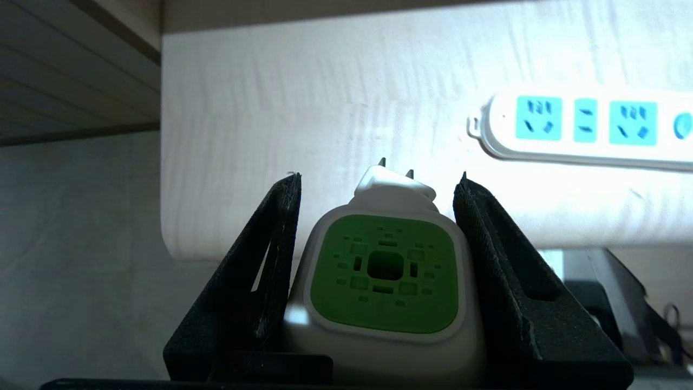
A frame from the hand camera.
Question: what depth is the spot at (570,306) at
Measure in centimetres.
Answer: Along the camera's viewing axis, the spot at (570,306) is 7.3cm out.

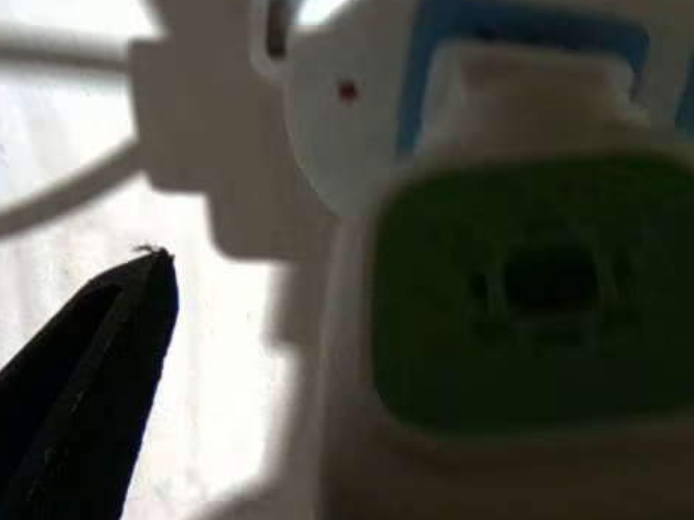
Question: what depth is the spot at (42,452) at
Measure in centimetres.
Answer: Along the camera's viewing axis, the spot at (42,452) is 9.2cm out.

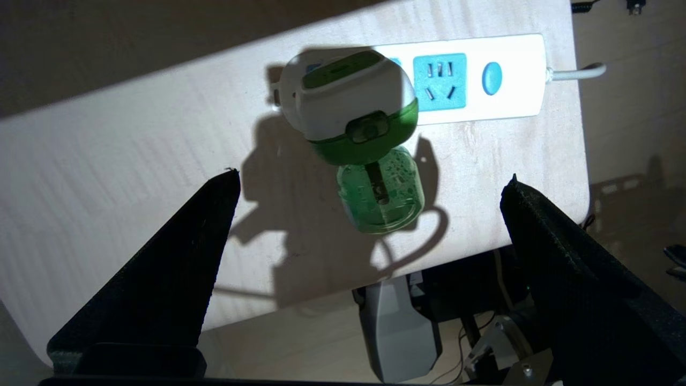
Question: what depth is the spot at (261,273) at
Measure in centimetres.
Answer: Along the camera's viewing axis, the spot at (261,273) is 29.4cm out.

